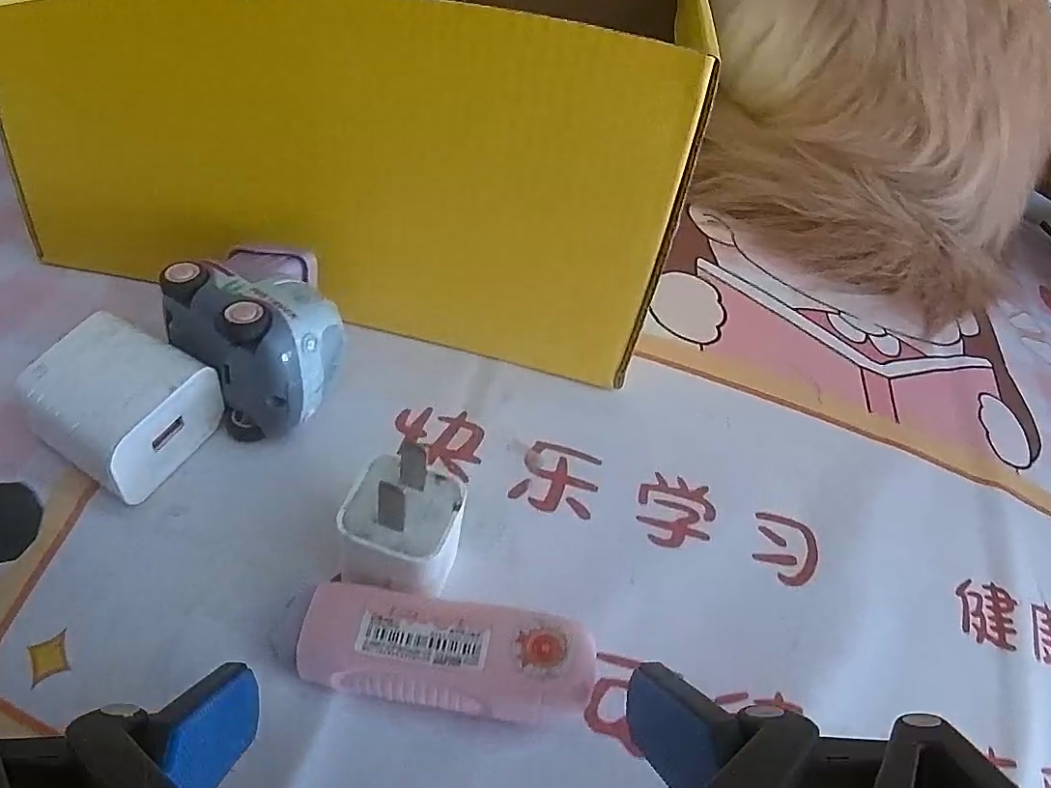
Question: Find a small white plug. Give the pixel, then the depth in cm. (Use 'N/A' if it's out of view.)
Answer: 403,534, 16.2 cm

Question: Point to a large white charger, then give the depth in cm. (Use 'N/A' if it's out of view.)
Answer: 116,407, 18.0 cm

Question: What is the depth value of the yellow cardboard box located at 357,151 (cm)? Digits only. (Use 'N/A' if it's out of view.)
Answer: 18.2

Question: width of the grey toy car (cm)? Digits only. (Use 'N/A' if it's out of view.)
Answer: 3.7

